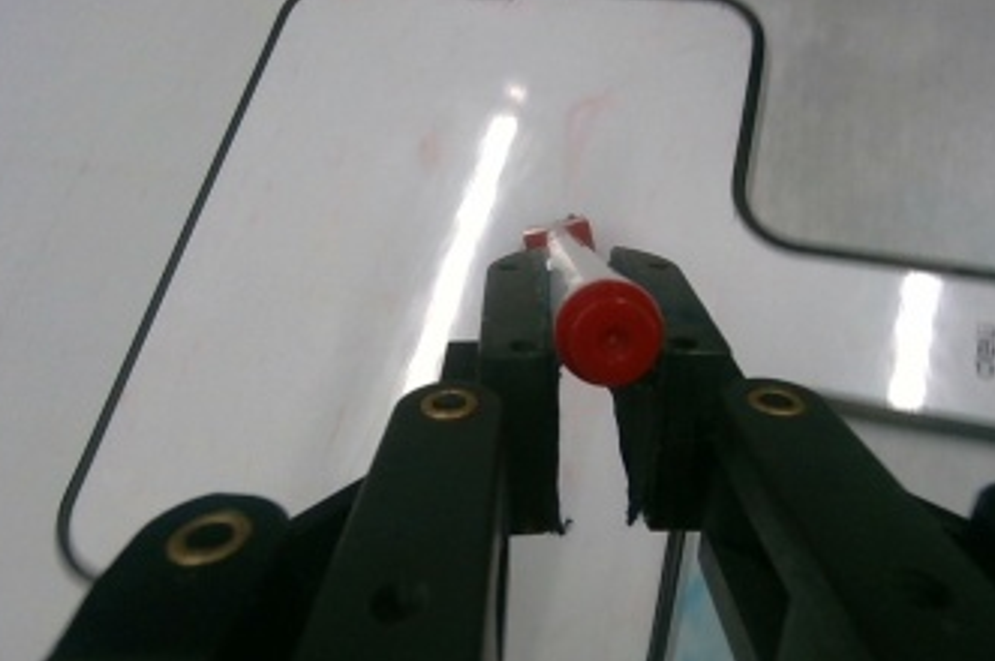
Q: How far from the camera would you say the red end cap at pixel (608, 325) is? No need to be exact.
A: 8 centimeters.
